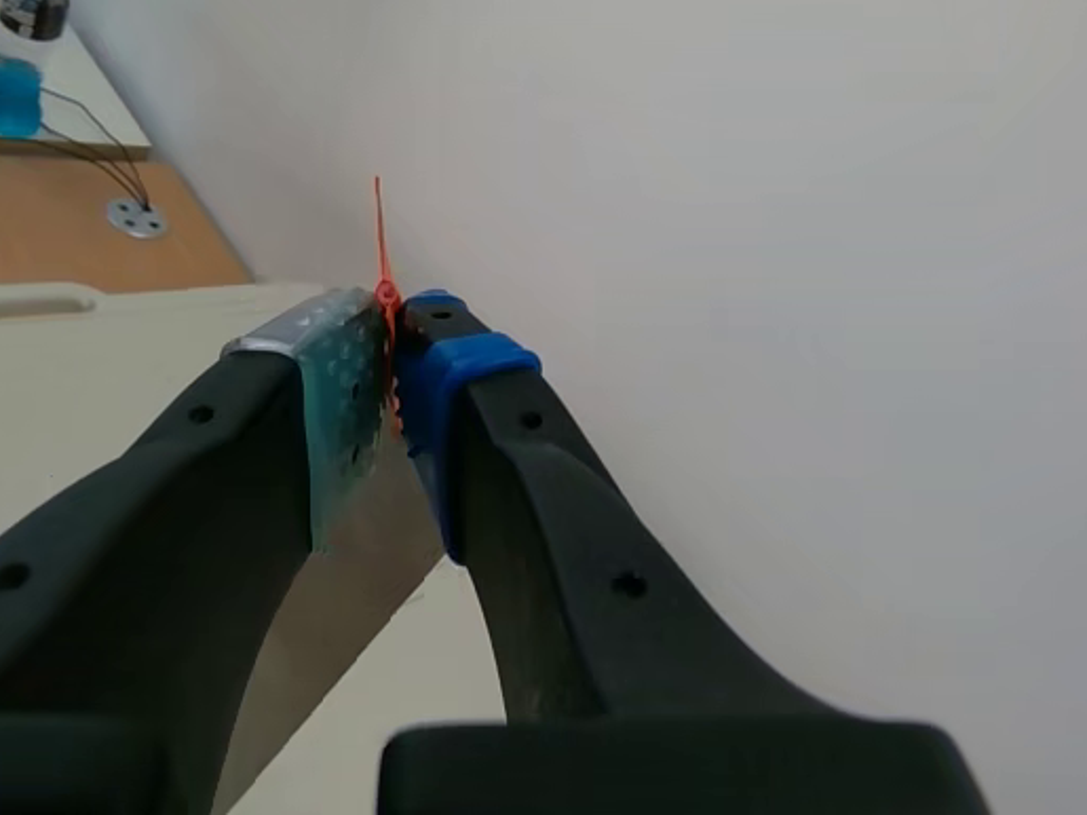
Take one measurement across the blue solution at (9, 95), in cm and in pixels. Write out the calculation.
Real span ≈ 8.9 cm
Opposite edges: (9, 60), (9, 136)
Span in the image = 136 - 60 = 76 px
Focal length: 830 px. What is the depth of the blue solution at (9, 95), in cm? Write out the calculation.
Distance from the camera = focal length · real span / span in the image = 830 · 8.9 / 76 = 97.2 cm
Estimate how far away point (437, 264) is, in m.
0.821
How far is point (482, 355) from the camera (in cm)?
10.3
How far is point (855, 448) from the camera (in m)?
0.575
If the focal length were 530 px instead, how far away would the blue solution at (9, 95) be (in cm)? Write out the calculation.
Distance from the camera = focal length · real span / span in the image = 530 · 8.9 / 76 = 62.1 cm
